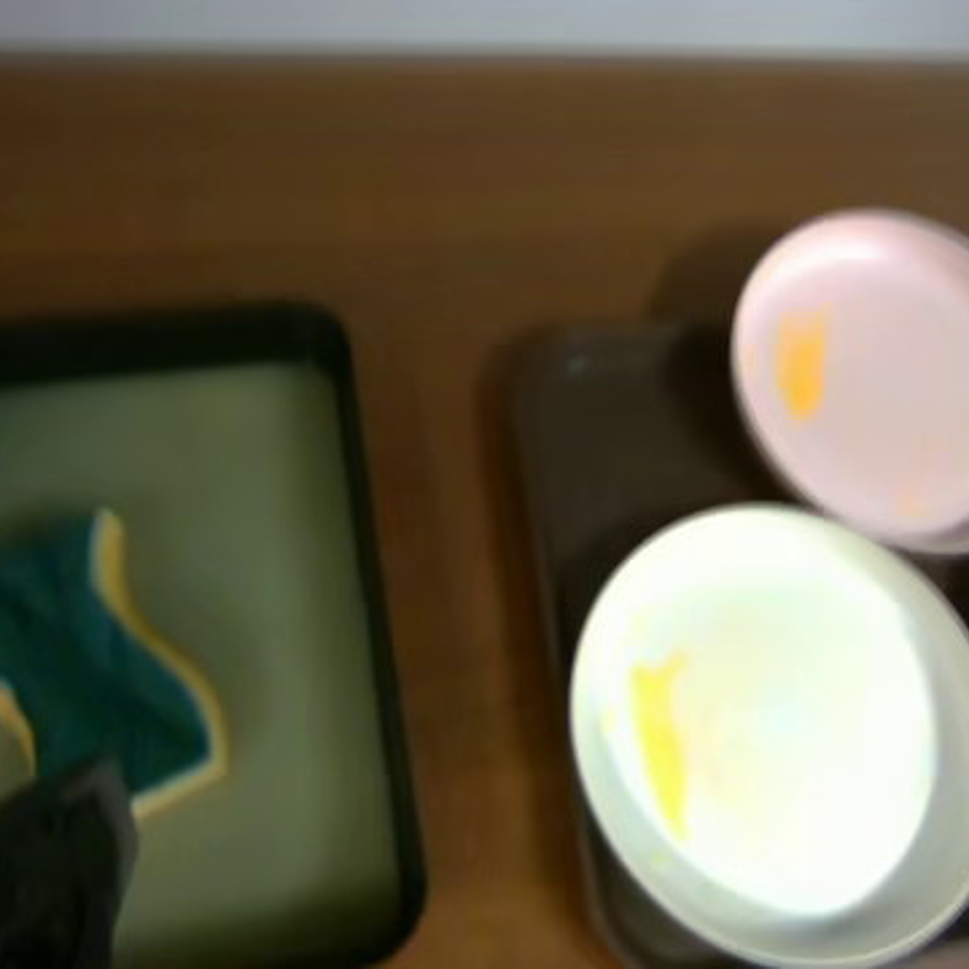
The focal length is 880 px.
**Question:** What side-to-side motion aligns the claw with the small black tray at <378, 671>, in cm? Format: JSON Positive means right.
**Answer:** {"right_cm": -8}

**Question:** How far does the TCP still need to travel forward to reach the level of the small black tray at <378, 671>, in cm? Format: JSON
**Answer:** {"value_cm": 22}

